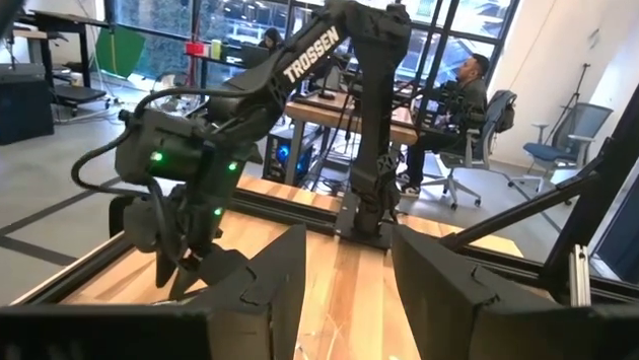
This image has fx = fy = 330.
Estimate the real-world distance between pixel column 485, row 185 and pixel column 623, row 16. Measured point to point, pixel column 485, row 185 and pixel column 623, row 16 are 2.14 m apart.
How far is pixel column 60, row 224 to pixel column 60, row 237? The 3D distance between pixel column 60, row 224 and pixel column 60, row 237 comes to 0.14 m.
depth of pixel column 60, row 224 The estimated depth of pixel column 60, row 224 from the camera is 1.89 m.
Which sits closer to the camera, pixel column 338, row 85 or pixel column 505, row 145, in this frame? Comparing pixel column 338, row 85 with pixel column 505, row 145, the nearer to the camera is pixel column 338, row 85.
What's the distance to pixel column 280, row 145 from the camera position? Along the camera's viewing axis, pixel column 280, row 145 is 2.53 m out.
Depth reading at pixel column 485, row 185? The distance between the lens and pixel column 485, row 185 is 3.70 m.
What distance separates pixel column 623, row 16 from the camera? Pixel column 623, row 16 sits 3.32 m from the camera.
